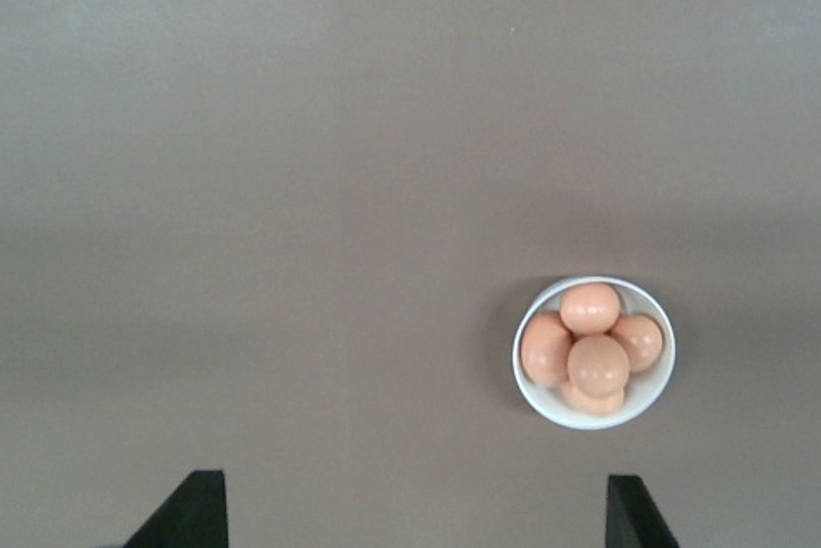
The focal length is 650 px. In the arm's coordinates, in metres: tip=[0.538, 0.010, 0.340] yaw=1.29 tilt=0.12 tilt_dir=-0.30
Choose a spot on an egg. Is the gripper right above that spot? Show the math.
Egg: pixel (588, 304)
Spot straight below the gripper: (446, 229)
Offset right in the image ≈ 0.101 m
Offset up in the image ≈ -0.046 m
Image right, in the arm's axes = (cos(yaw), sin(yaw)) = (cos(1.29), sin(1.29)) = (0.277, 0.961)
Image up, in the arm's axes = (-sin(yaw), cos(yaw)) = (-0.961, 0.277)
Move = offset right · image right + offset up · image up = 0.101 · (0.277, 0.961) + (-0.046) · (-0.961, 0.277) = (0.072, 0.084) m
Goal = tip + move = (0.538, 0.010) + (0.072, 0.084) = (0.610, 0.094) m
Distance to move = √(0.072² + 0.084²) = 0.111 m
Lined up (within 0.02 m)? 0.111 ≥ 0.02, so no
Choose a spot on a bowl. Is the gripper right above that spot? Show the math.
Bowl: pixel (645, 384)
Spot straight below the gripper: (446, 229)
Offset right in the image ≈ 0.148 m
Offset up in the image ≈ -0.113 m
Image right, in the arm's axes = (cos(yaw), sin(yaw)) = (cos(1.29), sin(1.29)) = (0.277, 0.961)
Image up, in the arm's axes = (-sin(yaw), cos(yaw)) = (-0.961, 0.277)
Move = offset right · image right + offset up · image up = 0.148 · (0.277, 0.961) + (-0.113) · (-0.961, 0.277) = (0.150, 0.111) m
Goal = tip + move = (0.538, 0.010) + (0.150, 0.111) = (0.688, 0.121) m
Distance to move = √(0.150² + 0.111²) = 0.187 m
Lined up (within 0.02 m)? 0.187 ≥ 0.02, so no
